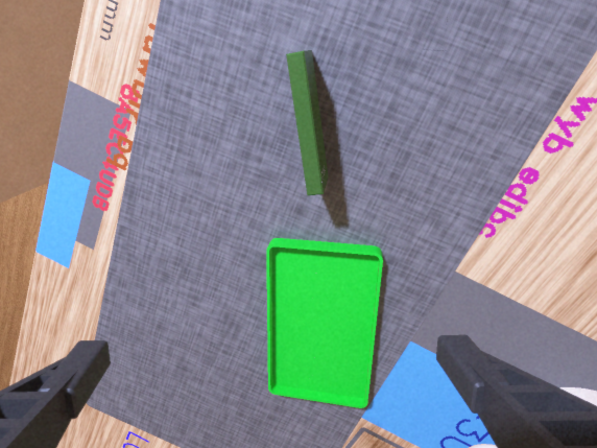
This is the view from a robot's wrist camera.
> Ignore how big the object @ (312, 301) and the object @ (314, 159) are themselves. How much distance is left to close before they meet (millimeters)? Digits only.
43
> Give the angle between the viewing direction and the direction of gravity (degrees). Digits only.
24
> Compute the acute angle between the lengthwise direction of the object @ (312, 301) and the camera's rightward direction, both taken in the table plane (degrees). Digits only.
89
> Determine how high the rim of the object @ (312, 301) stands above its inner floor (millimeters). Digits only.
8
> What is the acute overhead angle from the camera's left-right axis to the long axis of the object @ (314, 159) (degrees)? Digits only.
81
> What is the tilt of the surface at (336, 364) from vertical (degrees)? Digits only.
90
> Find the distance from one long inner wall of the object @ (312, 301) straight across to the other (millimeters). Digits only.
71
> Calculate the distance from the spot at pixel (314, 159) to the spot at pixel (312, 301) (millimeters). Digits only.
114
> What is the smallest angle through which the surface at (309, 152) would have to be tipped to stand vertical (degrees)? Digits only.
90
